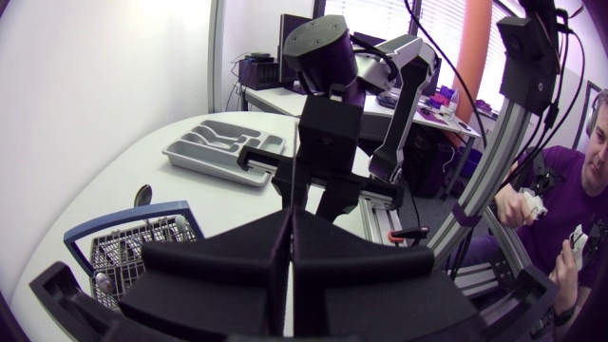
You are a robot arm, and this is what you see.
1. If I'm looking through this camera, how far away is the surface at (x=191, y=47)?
Approx. 104cm.
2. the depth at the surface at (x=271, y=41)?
Approx. 198cm.
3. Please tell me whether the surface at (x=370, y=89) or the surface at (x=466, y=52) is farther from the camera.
The surface at (x=466, y=52).
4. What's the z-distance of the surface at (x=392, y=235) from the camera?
Approx. 43cm.
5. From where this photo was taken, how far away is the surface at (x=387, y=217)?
Approx. 49cm.
